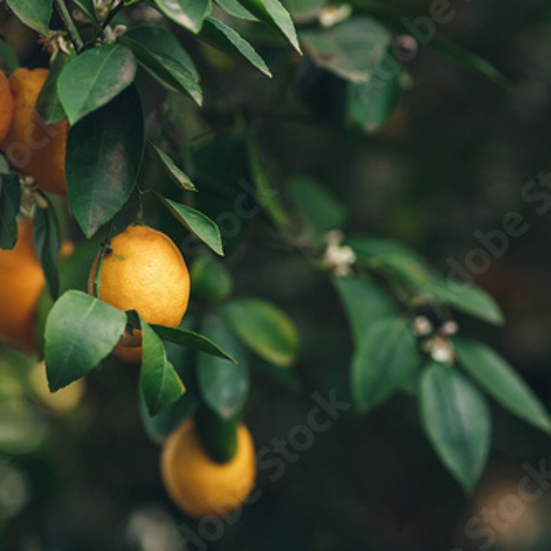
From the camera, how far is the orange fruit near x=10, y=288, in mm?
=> 752
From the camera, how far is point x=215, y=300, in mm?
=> 792
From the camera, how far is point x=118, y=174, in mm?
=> 541
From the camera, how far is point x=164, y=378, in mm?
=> 514
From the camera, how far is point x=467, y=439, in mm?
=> 755
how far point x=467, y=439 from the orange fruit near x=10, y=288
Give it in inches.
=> 11.9
